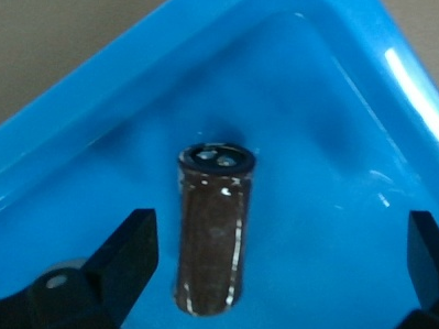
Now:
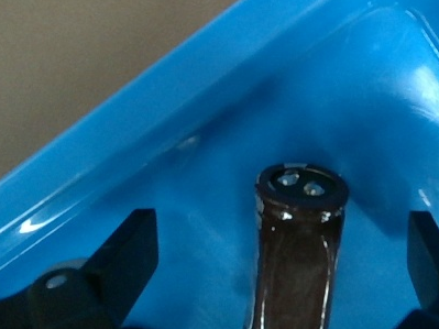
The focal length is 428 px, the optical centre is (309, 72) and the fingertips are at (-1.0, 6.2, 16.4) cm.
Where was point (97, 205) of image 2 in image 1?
[41, 183]
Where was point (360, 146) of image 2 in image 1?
[268, 126]
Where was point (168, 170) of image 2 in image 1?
[106, 147]
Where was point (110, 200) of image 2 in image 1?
[54, 178]
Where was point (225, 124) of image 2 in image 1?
[155, 108]
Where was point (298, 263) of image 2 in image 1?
[213, 220]
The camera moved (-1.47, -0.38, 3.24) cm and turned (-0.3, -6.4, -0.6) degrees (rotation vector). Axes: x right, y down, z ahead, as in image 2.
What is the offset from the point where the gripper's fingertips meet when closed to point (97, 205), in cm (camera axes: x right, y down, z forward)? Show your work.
Same point in image 1: (41, 183)
Lens distortion: small
With the camera's turn undone = (41, 183) rotated by (0.3, 6.4, 0.6) degrees = (103, 172)
Parallax in y = 172 - 205 = -33 px
Pixels from centre = 172 - 72 = 100 px
Depth = (focal length · move down - pixels from centre · move ahead) / parallax = (428 · (-0.38) - 100 · 3.24) / (-33) = (-162.64 - 324) / (-33) = -486.64 / (-33) = 14.7 cm
Right of the camera = (x - centre x) · depth / focal length = (97 - 309) · 14.7 / 428 = -7.3 cm
Down from the camera = (y - centre y) · depth / focal length = (205 - 72) · 14.7 / 428 = 4.6 cm
Offset = (right, down, depth) - fingertips = (-7.3, 4.6, 14.7) - (-1.0, 6.2, 16.4) = (-6.3, -1.6, -1.7) cm
Would closing now pinch that exact spot? no
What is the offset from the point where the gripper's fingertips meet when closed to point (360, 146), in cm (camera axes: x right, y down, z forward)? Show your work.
Same point in image 1: (268, 126)
Lens distortion: small
With the camera's turn undone = (268, 126) rotated by (0.3, 6.4, 0.6) degrees = (315, 123)
Parallax in x = 315 - 360 = -45 px
Pixels from centre = 315 - 309 = 6 px
Depth = (focal length · move right - pixels from centre · move ahead) / parallax = (428 · (-1.47) - 6 · 3.24) / (-45) = (-629.16 - 19.44) / (-45) = -648.6 / (-45) = 14.4 cm
Right of the camera = (x - centre x) · depth / focal length = (360 - 309) · 14.4 / 428 = 1.7 cm
Down from the camera = (y - centre y) · depth / focal length = (146 - 72) · 14.4 / 428 = 2.5 cm
Offset = (right, down, depth) - fingertips = (1.7, 2.5, 14.4) - (-1.0, 6.2, 16.4) = (2.7, -3.7, -2.0) cm
Would closing now pinch that exact spot? no
